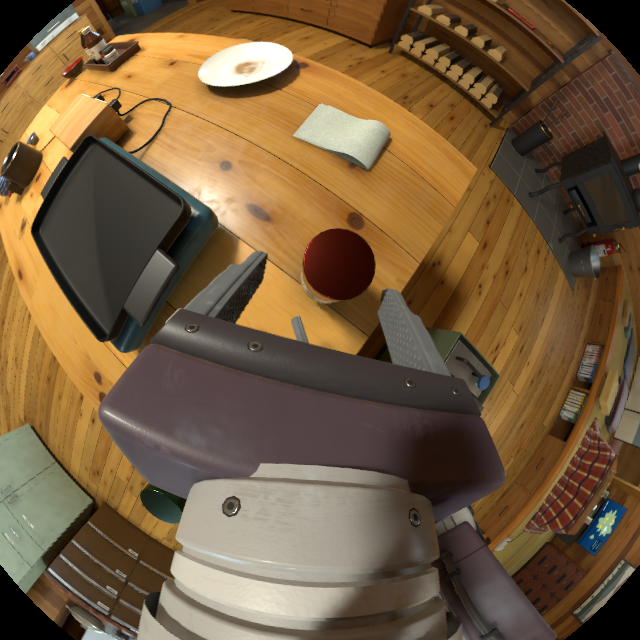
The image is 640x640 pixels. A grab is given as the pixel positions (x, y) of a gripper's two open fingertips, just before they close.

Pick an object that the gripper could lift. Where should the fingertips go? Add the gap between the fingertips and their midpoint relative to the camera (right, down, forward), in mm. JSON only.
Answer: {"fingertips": [[305, 240], [364, 296]], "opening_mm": 90, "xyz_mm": [17, -57, 262]}

